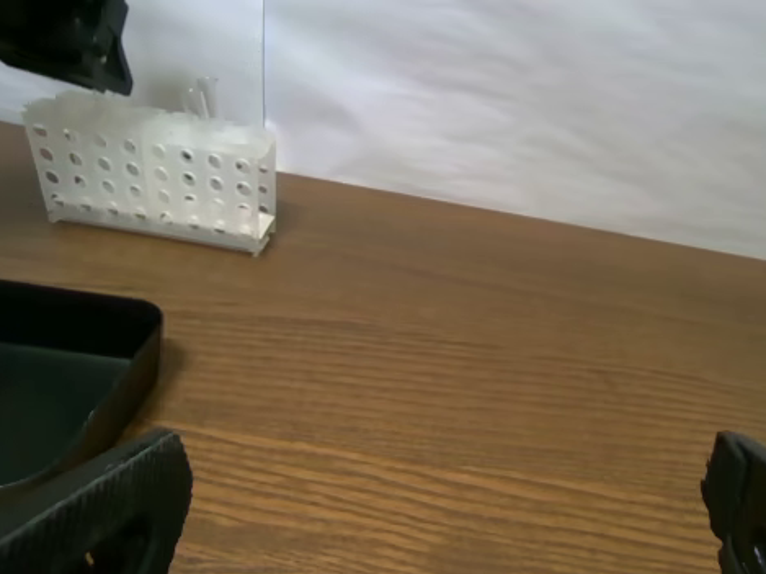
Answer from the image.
[request] Would the gripper still be short of the black tray at (x=43, y=354) after advancing 0.4 meters in the direction it points?
[reply] Nope.
[request] Relative to my fingertips, how far to the side is the black tray at (x=43, y=354) in meters? Count right as positive.
[reply] -0.247
